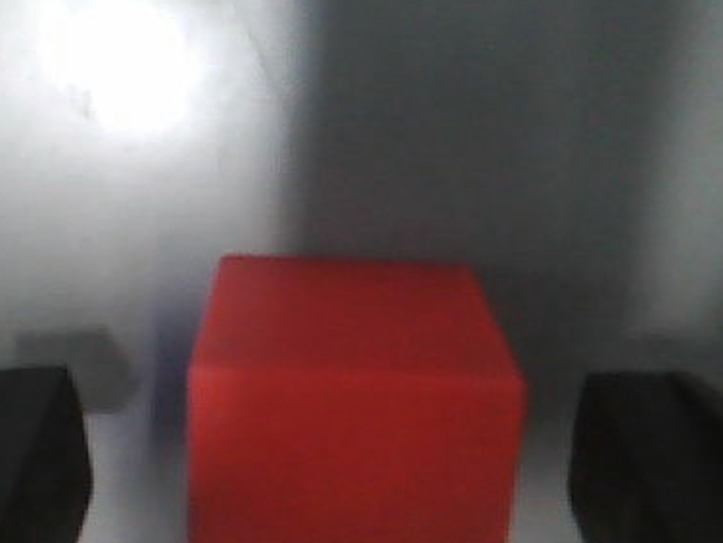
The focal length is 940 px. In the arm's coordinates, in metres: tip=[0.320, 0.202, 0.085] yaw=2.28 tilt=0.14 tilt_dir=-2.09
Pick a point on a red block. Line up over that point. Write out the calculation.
Red block: pixel (357, 390)
Spot straight below the gripper: (314, 420)
Gap right in the image: about 0.004 m
Gap up in the image: about 0.012 m
Image right, in the arm's axes = (cos(yaw), sin(yaw)) = (cos(2.28), sin(2.28)) = (-0.651, 0.759)
Image up, in the arm's axes = (-sin(yaw), cos(yaw)) = (-0.759, -0.651)
Move = gap right * image right + gap up * image up = 0.004 * (-0.651, 0.759) + 0.012 * (-0.759, -0.651) = (-0.012, -0.005) m
New position = tip + move = (0.320, 0.202) + (-0.012, -0.005) = (0.308, 0.197) m
Length of the move = sqrt((-0.012)^2 + (-0.005)^2) = 0.013 m
Lined up before the move (within 0.02 m)? 0.013 < 0.02, so yes
